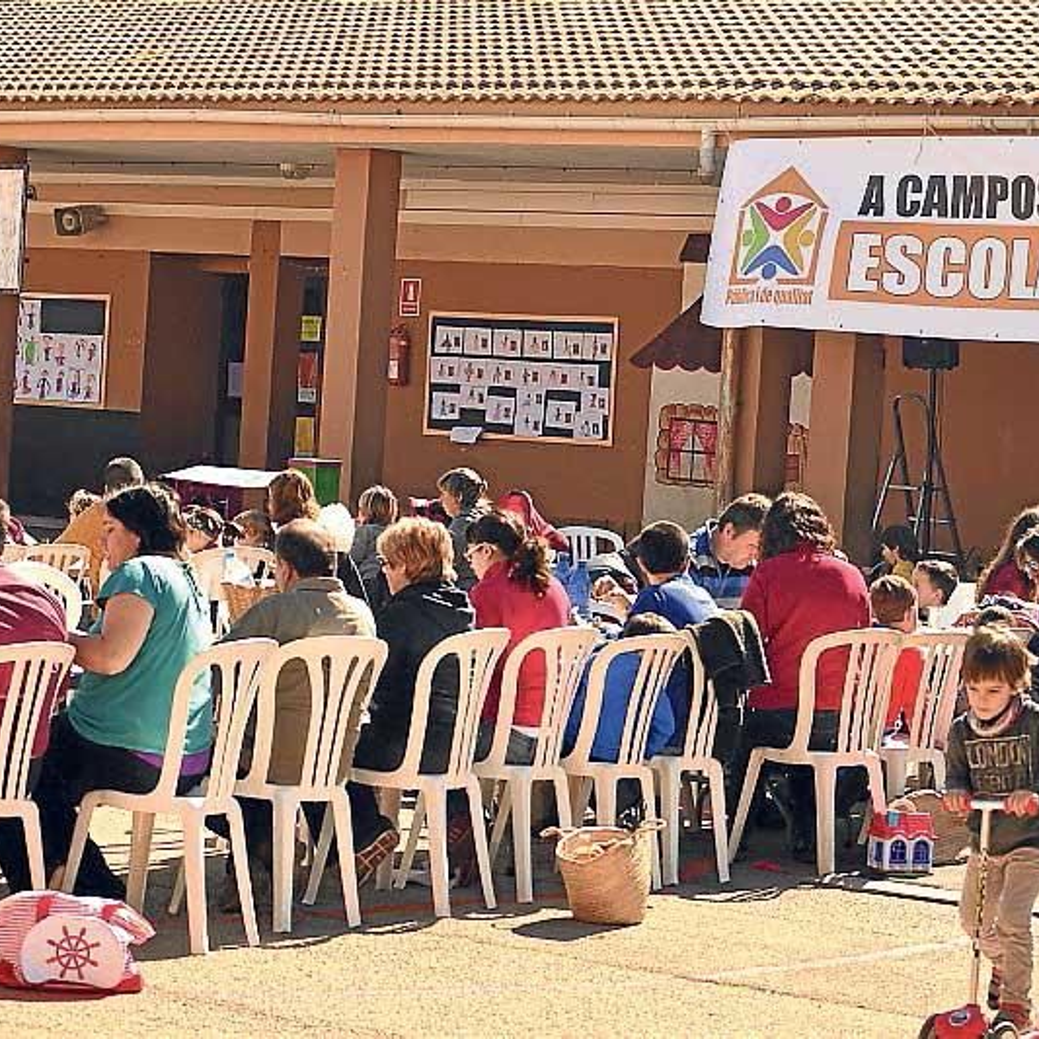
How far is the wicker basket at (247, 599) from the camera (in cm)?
1021.9
